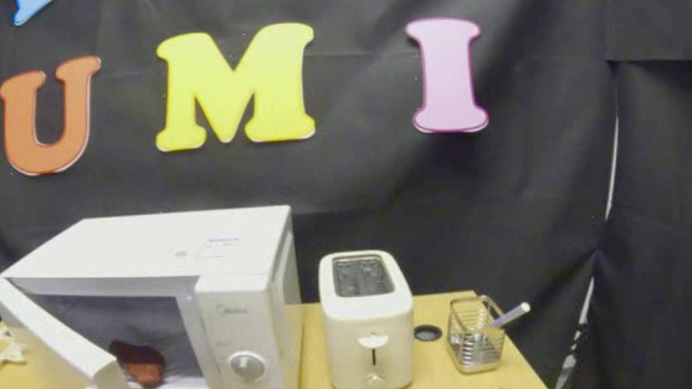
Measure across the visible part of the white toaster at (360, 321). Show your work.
Actual size ~ 11.6 cm
Endpoints: (324, 326), (411, 316)
Apparent size = sqrt((411 - 324)**2 + (326 - 316)**2) = 88 px
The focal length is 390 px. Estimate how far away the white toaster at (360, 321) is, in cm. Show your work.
Depth = focal length * actual size / apparent size = 390 * 11.6 / 88 = 51.4 cm
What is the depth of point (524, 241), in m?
0.945
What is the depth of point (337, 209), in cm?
87.8
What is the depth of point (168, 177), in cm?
79.2
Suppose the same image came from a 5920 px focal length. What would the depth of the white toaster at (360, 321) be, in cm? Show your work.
Depth = focal length * actual size / apparent size = 5920 * 11.6 / 88 = 780.4 cm
